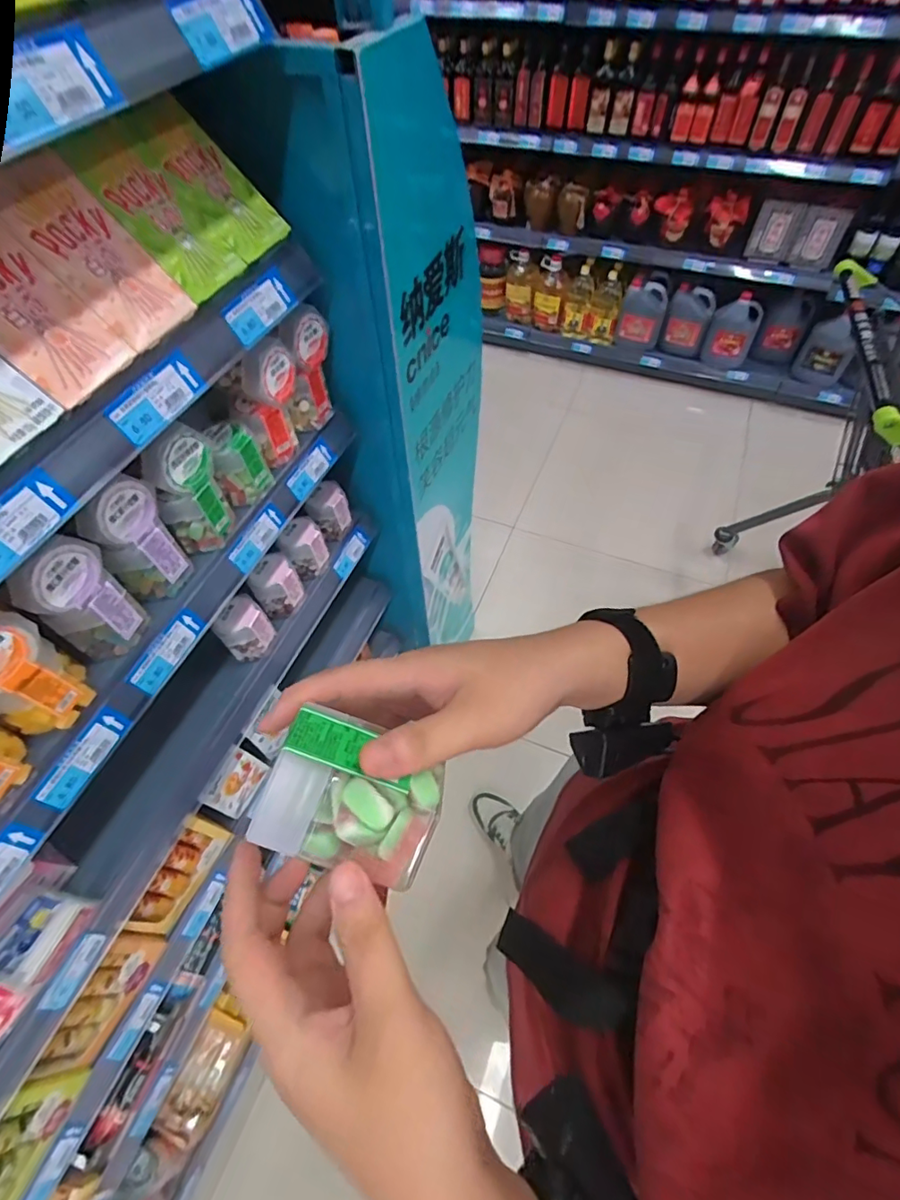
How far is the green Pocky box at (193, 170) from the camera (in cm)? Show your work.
Edge pixels: (139, 105), (269, 250)
Real size ≈ 19.8 cm
Apparent size = √((269 − 139)² + (250 − 105)²) = 195 px
Focal length ≈ 530 px
Distance = focal length × real size ÷ apparent size = 530 × 19.8 ÷ 195 = 53.8 cm
